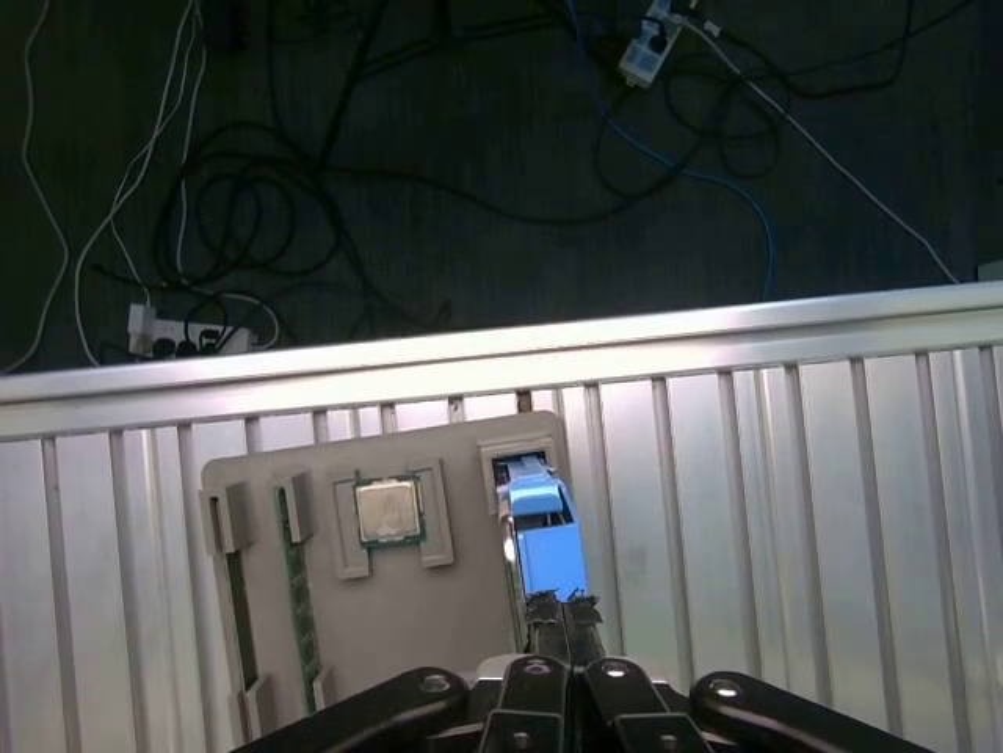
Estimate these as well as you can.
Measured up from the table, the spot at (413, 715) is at 254 millimeters.
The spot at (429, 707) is 253 millimeters above the table.
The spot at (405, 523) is 18 millimeters above the table.
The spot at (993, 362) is 0 millimeters above the table.
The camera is 360 millimeters above the table.
